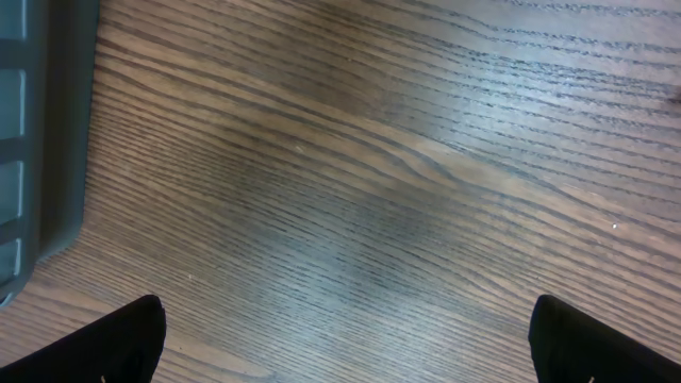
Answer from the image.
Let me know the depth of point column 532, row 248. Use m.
About 0.168 meters
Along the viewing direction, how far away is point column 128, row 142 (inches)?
About 7.3 inches
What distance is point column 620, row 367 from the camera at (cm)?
About 6.1 centimeters
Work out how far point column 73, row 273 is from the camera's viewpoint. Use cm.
About 21.6 centimeters
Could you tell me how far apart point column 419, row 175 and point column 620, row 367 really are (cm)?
About 11.4 centimeters
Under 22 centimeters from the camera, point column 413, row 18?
Yes
